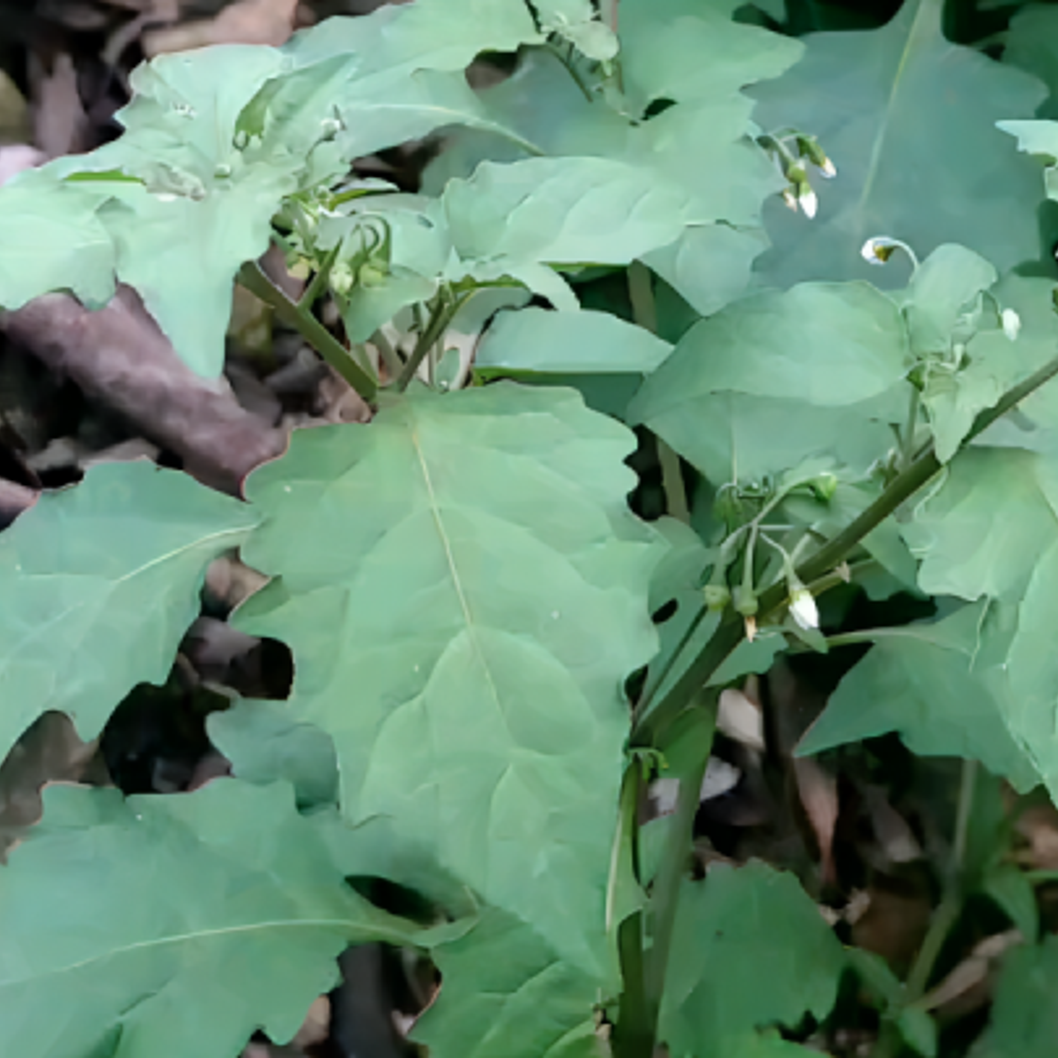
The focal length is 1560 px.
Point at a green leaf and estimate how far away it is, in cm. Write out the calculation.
Position in the image: (471, 630)
Endpoints: (403, 400), (576, 965)
Span in pixels = sqrt((576 - 403)^2 + (965 - 400)^2) = 591 px
Real span: about 9.2 cm
Depth = focal length * real span / span in pixels = 1560 * 9.2 / 591 = 24.3 cm
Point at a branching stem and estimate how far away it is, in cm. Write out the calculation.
Position in the image: (309, 330)
Endpoints: (241, 265), (374, 393)
Span in pixels = sqrt((374 - 241)^2 + (393 - 265)^2) = 185 px
Real span: about 3.2 cm
Depth = focal length * real span / span in pixels = 1560 * 3.2 / 185 = 27.0 cm
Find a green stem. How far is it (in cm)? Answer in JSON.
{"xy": [873, 521], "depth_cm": 28.2}
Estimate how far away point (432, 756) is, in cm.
23.7
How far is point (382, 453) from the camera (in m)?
0.258
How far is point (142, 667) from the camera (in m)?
0.295
